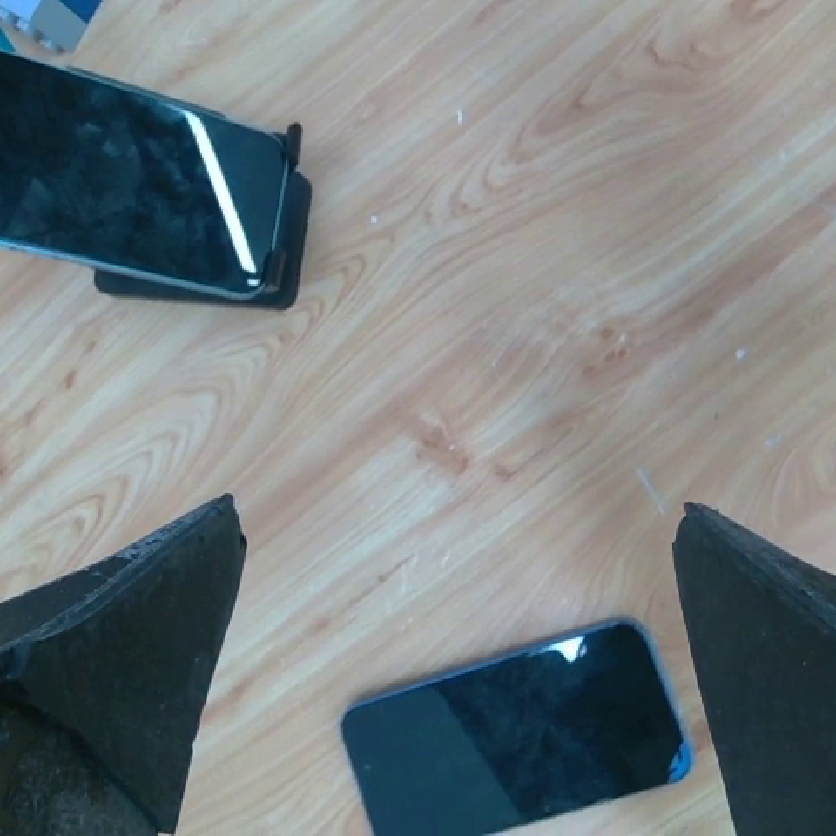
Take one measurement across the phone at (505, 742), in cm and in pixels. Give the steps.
Actual size ≈ 14.5 cm
Endpoints: (359, 786), (670, 693)
Size in pixels = √((670 − 359)² + (786 − 693)²) = 325 px
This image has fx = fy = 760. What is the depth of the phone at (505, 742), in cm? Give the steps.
Distance from the camera = focal length × actual size ÷ size in pixels = 760 × 14.5 ÷ 325 = 33.9 cm
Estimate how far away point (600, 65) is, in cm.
35.2
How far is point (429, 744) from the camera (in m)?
0.34
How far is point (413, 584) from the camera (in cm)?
35.3
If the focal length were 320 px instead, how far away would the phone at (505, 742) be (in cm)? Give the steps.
Distance from the camera = focal length × actual size ÷ size in pixels = 320 × 14.5 ÷ 325 = 14.3 cm
